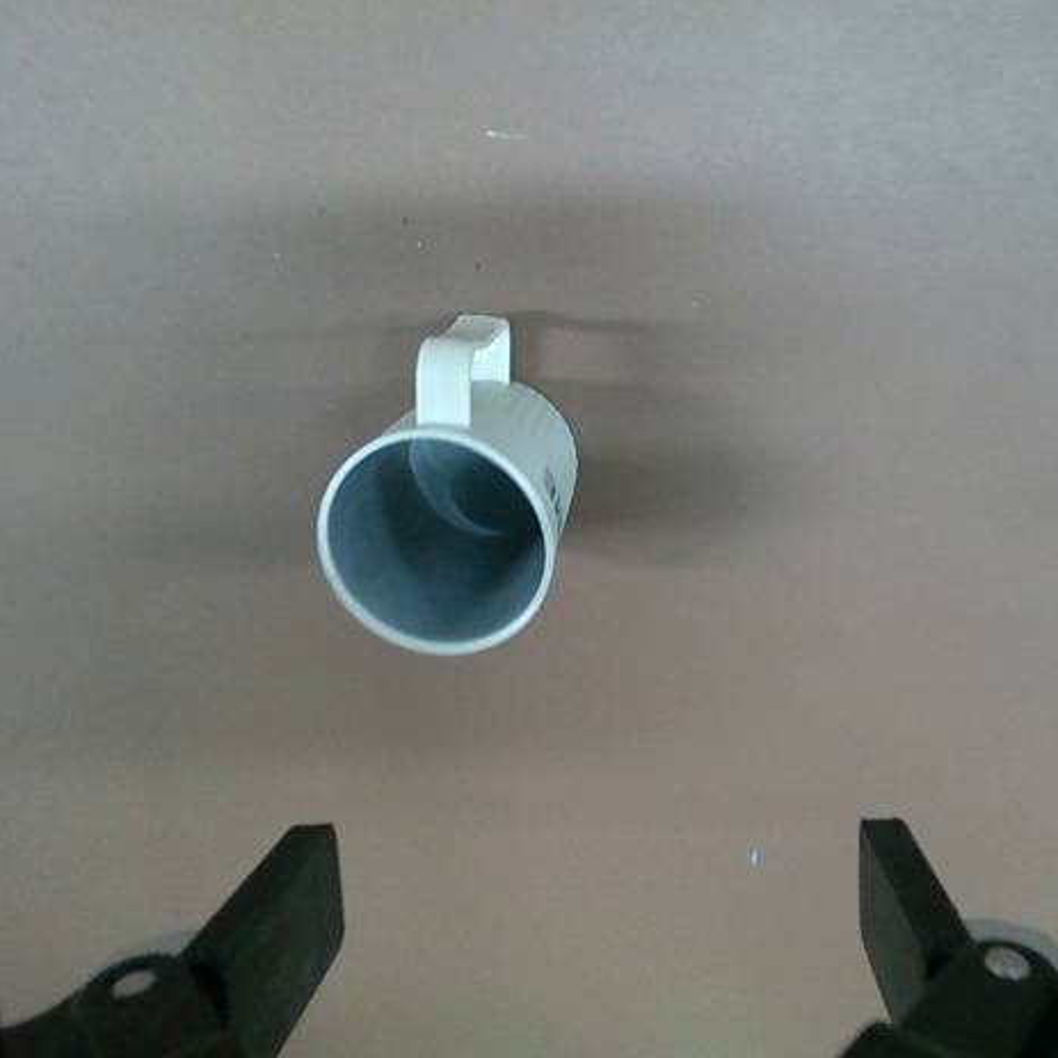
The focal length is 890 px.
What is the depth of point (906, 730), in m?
0.436
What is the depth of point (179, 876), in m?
0.497
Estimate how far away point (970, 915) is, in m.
0.479
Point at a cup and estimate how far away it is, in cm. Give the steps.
Location: (439, 526)
Endpoints: (375, 631), (537, 393)
Size in the image = sqrt((537 - 375)^2 + (631 - 393)^2) = 288 px
Real size ≈ 11.6 cm
Distance from the camera = focal length * real size / size in the image = 890 * 11.6 / 288 = 35.8 cm
